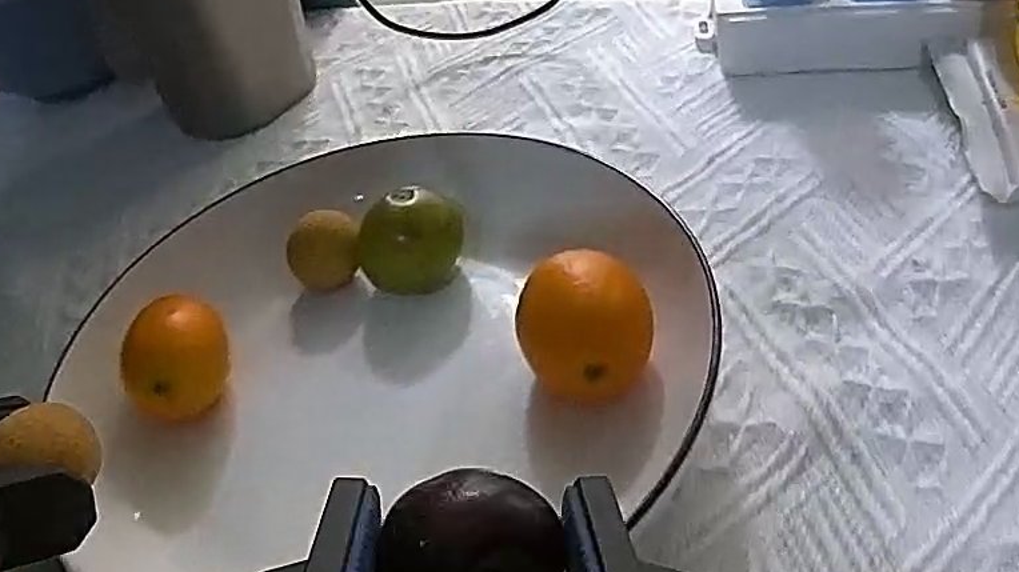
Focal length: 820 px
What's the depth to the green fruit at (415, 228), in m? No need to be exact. Estimated at 0.23 m.
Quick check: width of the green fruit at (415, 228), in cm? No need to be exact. I'd say 3 cm.
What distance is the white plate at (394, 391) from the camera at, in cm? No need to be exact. About 22 cm.
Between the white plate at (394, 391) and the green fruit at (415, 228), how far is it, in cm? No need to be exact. I get 5 cm.
